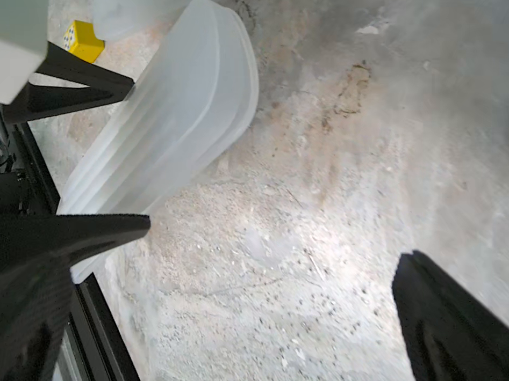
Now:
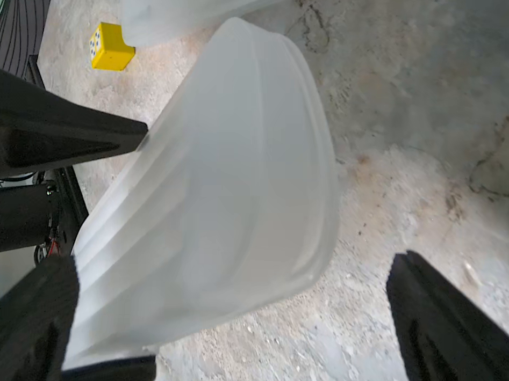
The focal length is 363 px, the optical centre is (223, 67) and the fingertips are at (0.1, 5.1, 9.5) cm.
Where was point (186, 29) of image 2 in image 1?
[150, 23]
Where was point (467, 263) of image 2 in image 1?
[333, 159]
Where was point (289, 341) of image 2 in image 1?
[227, 244]
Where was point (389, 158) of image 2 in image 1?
[291, 101]
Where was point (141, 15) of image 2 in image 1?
[111, 13]
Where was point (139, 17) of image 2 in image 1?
[110, 14]
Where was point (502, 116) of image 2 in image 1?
[350, 64]
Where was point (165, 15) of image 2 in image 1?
[133, 11]
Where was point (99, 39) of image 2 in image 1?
[73, 34]
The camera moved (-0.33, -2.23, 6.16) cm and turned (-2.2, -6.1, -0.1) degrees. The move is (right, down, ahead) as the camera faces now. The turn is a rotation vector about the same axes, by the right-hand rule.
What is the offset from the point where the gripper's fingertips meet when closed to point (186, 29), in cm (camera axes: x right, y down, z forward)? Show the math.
Same point in image 1: (150, 23)
Lens distortion: small
With the camera's turn undone = (150, 23) rotated by (2.2, 6.1, 0.1) degrees = (189, 9)
Parallax in y = 9 - 29 = -20 px
Pixels from centre = 9 - 67 = -58 px
Depth = (focal length * move down - pixels from centre * move ahead) / parallax = (363 * (-2.23) - (-58) * 6.16) / (-20) = (-809.49 - (-357.28)) / (-20) = -452.21 / (-20) = 22.6 cm
Right of the camera ≈ -2.3 cm
Down from the camera ≈ -2.2 cm
Offset = (right, down, depth) - fingertips = (-2.3, -2.2, 22.6) - (0.1, 5.1, 9.5) = (-2.4, -7.3, 13.1) cm
Between the fingers? no
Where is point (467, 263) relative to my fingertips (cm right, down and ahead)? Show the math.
Same point in image 1: (333, 159)
Lens distortion: small
With the camera's turn undone = (333, 159) rotated by (2.2, 6.1, 0.1) degrees = (375, 148)
Parallax in y = 148 - 263 = -115 px
Pixels from centre = 148 - 67 = 81 px
Depth = (focal length * move down - pixels from centre * move ahead) / parallax = (363 * (-2.23) - 81 * 6.16) / (-115) = (-809.49 - 498.96) / (-115) = -1308.45 / (-115) = 11.4 cm
Right of the camera ≈ 7.7 cm
Down from the camera ≈ 5.8 cm
Offset = (right, down, depth) - fingertips = (7.7, 5.8, 11.4) - (0.1, 5.1, 9.5) = (7.6, 0.7, 1.9) cm
Between the fingers? no
